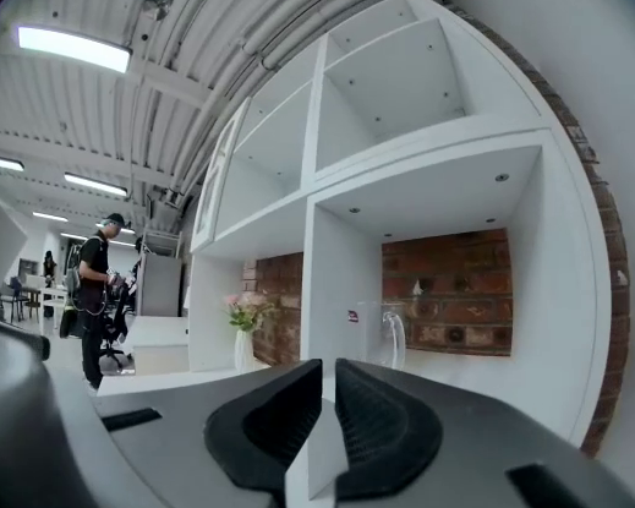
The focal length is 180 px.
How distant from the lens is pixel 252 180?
0.65m

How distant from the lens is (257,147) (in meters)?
0.57

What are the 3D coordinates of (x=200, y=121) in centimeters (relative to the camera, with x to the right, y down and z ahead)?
(-107.0, -121.0, 135.0)

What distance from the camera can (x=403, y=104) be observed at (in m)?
0.37

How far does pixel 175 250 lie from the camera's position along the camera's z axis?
3183 mm

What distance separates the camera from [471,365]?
21.2cm

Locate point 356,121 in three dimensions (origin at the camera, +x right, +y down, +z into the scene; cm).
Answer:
(9.0, -32.0, 39.1)

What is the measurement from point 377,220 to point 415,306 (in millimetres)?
257

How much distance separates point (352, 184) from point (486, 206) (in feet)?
0.62

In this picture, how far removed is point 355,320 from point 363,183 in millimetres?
209

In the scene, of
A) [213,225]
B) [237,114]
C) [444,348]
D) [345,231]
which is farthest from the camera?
[237,114]

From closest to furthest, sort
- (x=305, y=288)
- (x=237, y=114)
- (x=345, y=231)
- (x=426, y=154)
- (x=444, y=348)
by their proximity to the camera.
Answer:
1. (x=426, y=154)
2. (x=305, y=288)
3. (x=345, y=231)
4. (x=444, y=348)
5. (x=237, y=114)

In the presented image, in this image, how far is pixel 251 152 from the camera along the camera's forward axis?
59.5 cm

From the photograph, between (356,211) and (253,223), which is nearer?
(356,211)

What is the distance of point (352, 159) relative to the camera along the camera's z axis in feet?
0.71

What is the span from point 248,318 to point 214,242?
0.944 feet

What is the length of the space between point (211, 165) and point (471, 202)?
0.97 m

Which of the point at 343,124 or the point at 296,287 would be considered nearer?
the point at 343,124

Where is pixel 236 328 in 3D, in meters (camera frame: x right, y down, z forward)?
(-0.389, 0.351, 0.805)

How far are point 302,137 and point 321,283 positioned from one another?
496mm

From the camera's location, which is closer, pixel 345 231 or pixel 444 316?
pixel 345 231

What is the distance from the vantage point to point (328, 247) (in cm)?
25.8

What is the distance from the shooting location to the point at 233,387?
0.203 feet
